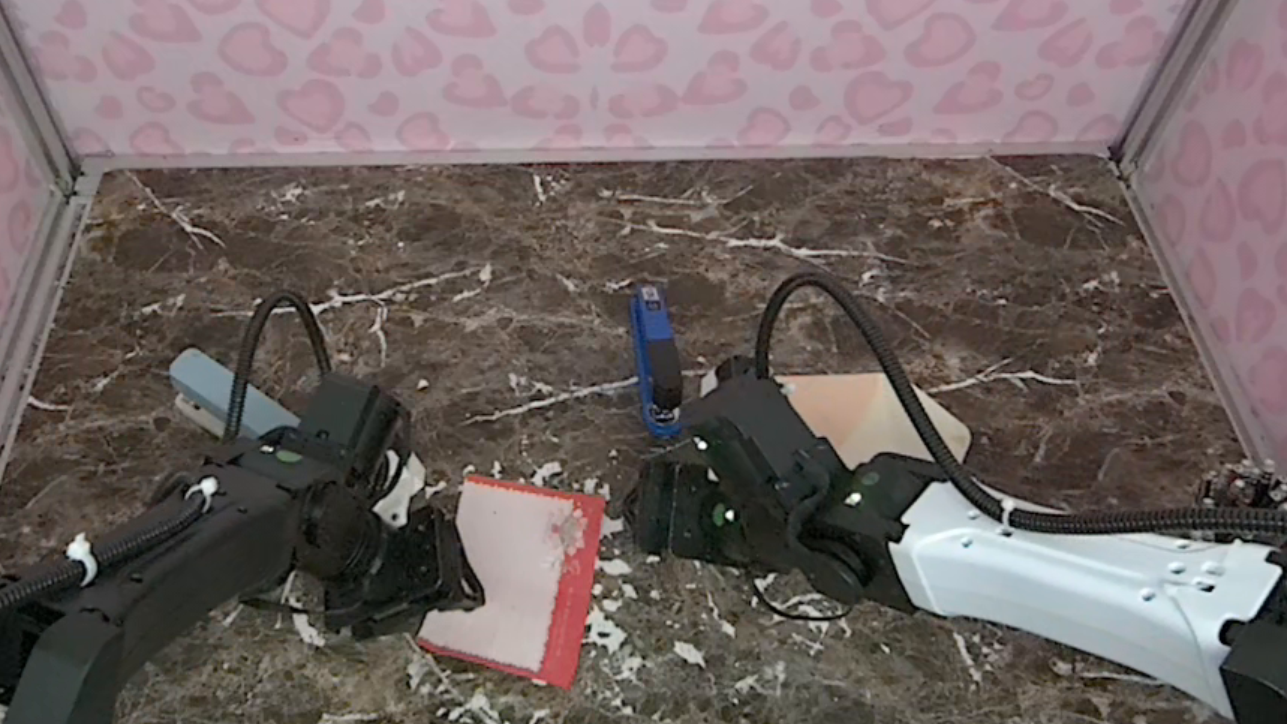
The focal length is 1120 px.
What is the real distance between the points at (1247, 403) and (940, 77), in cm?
43.4
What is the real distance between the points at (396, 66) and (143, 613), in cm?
75.7
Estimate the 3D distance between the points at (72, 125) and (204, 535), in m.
0.809
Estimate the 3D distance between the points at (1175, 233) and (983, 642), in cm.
56.7
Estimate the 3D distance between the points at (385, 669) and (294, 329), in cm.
34.8
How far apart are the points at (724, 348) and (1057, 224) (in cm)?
40.1
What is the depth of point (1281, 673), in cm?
43.8
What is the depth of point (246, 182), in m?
1.222
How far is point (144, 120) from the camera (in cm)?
123.3
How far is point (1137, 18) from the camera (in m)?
1.135
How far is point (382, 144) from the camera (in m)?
1.259
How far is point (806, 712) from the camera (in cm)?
85.5
